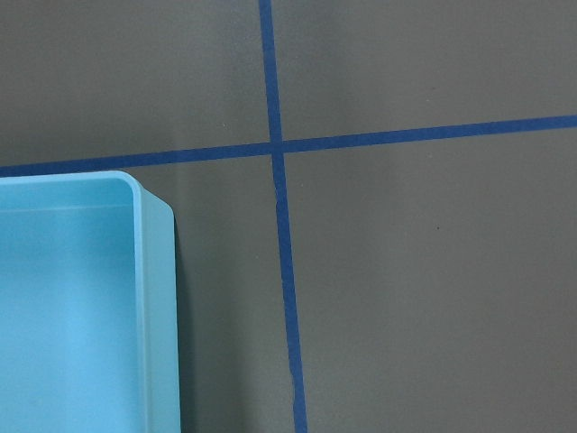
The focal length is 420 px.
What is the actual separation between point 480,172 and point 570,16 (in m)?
0.159

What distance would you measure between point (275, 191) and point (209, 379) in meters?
0.164

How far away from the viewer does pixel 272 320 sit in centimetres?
34.4

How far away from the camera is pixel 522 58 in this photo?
35.6 centimetres

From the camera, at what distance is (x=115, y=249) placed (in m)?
0.344

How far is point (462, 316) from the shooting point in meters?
0.345

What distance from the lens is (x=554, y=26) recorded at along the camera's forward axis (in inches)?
14.08

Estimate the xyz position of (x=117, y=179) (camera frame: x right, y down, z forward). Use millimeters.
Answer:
(-100, -21, 244)

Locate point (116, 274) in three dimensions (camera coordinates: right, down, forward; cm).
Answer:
(-14.2, 4.9, 34.3)

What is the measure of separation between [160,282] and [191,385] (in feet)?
0.365

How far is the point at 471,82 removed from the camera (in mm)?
355

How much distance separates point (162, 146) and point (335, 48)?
0.557 feet

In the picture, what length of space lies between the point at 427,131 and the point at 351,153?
6.8cm

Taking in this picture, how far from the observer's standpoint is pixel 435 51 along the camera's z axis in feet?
1.169

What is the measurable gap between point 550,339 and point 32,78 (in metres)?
0.489

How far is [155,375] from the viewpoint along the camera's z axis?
0.260 meters

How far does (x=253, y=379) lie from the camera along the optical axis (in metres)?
0.342

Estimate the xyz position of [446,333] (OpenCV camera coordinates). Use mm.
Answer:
(131, 98, 344)
